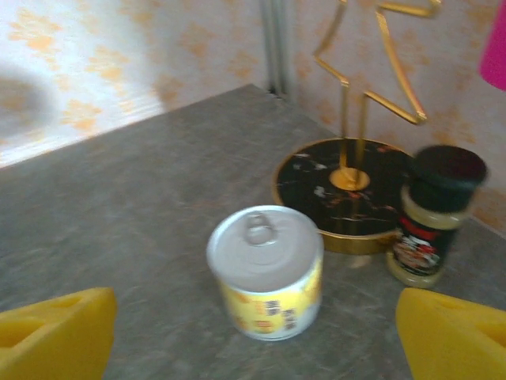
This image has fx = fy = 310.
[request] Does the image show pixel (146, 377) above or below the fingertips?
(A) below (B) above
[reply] A
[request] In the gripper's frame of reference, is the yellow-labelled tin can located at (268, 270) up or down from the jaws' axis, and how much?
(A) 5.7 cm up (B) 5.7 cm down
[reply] B
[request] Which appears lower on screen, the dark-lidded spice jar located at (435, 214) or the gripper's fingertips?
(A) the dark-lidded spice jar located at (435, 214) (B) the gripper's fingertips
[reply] B
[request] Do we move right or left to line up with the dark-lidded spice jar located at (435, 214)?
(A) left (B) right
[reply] B
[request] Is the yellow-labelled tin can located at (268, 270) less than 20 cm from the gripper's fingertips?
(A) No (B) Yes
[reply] B
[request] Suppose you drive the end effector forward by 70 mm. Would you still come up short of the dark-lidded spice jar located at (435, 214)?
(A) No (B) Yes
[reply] B
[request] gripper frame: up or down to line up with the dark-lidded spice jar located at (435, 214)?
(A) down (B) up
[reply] A
